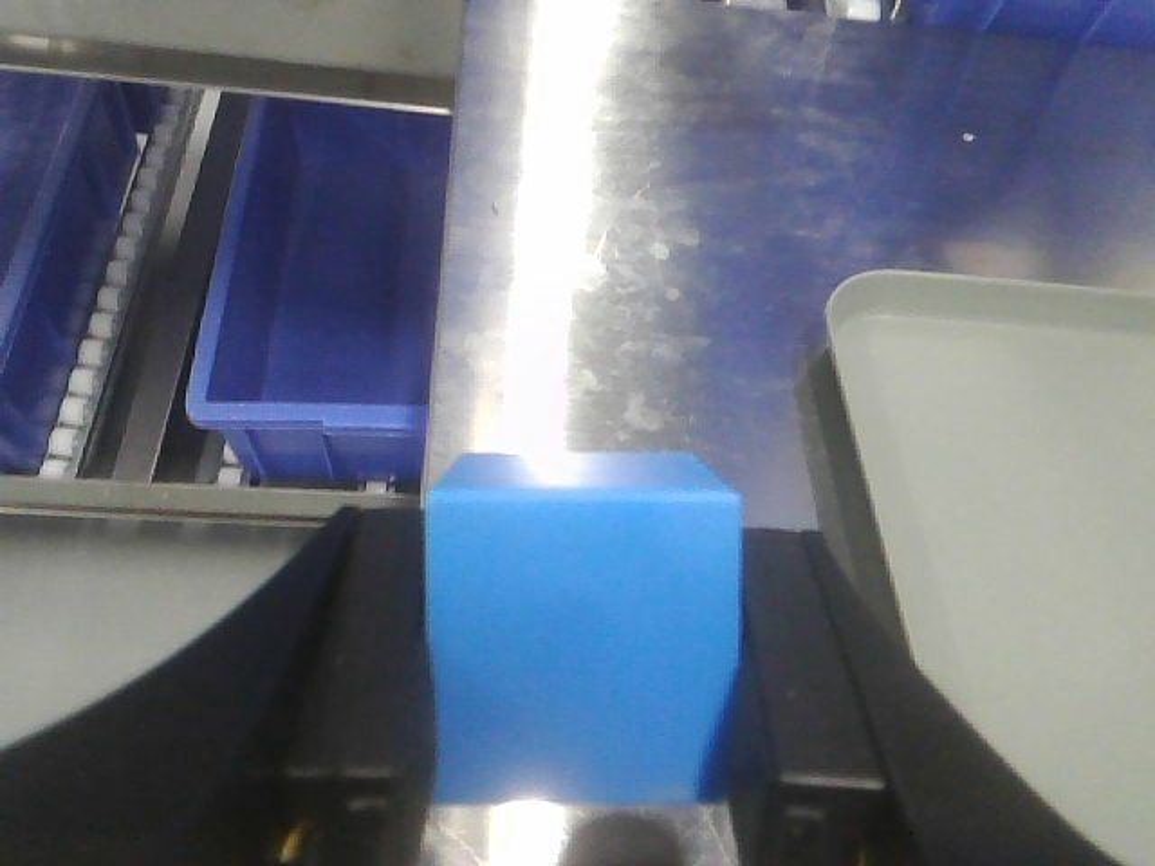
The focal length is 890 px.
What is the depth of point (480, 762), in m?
0.097
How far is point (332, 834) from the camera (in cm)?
7.6
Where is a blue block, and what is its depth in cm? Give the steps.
Pixel: (583, 569)
Edge pixels: (428, 628), (739, 628)
Apparent size = 739 - 428 = 311 px
True size ≈ 3.3 cm
Depth = focal length · true size / apparent size = 890 · 3.3 / 311 = 9.4 cm
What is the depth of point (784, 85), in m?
0.464
